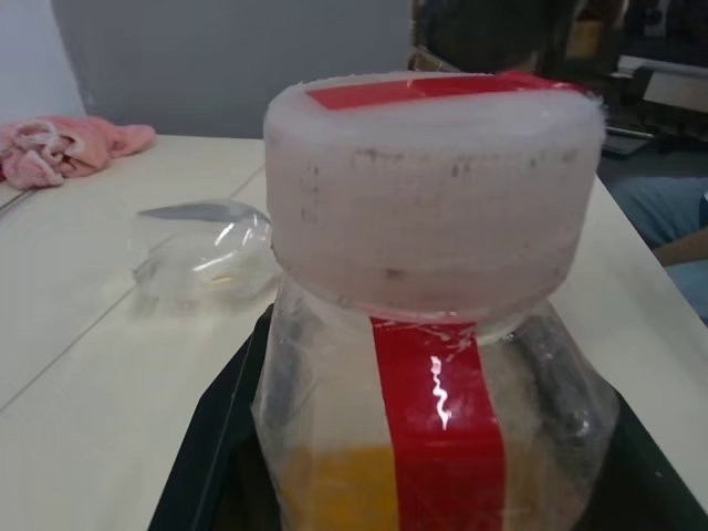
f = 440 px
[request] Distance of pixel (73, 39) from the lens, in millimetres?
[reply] ~691 millimetres
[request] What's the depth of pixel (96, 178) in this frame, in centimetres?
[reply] ~52 centimetres
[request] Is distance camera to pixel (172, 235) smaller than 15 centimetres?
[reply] No
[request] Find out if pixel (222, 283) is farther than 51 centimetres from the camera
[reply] No
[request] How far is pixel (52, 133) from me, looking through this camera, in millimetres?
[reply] ~521 millimetres
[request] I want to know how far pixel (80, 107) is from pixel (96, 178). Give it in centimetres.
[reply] ~32 centimetres
